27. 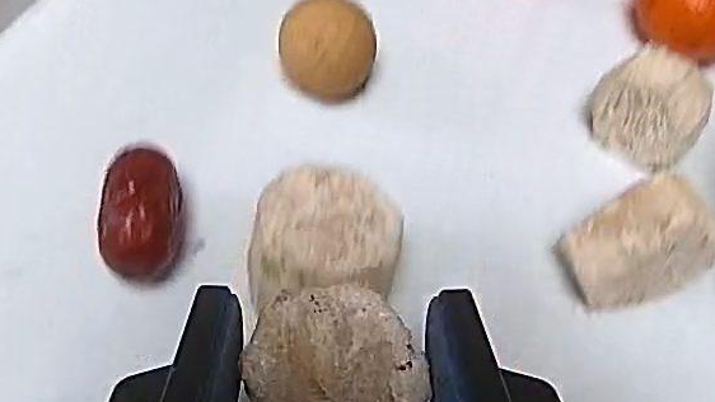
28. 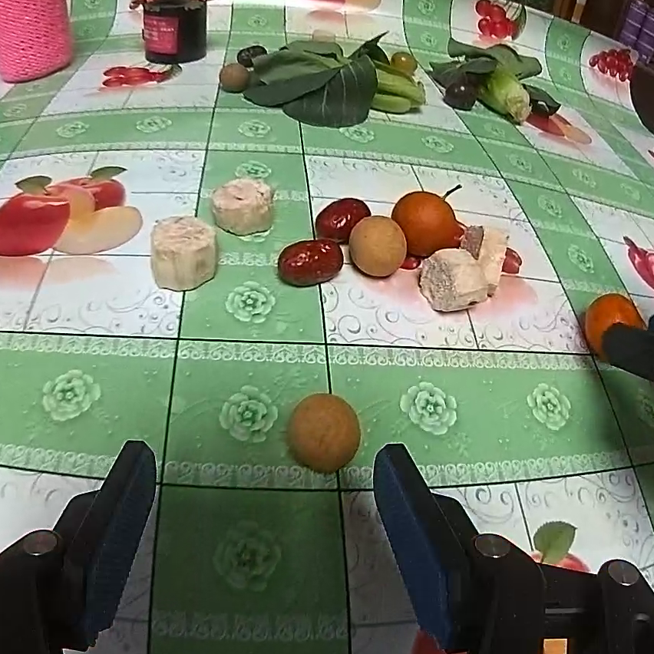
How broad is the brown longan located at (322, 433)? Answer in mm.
24mm
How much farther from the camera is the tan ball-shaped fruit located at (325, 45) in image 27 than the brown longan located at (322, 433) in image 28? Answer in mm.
33mm
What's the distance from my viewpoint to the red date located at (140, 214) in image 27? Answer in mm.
144mm
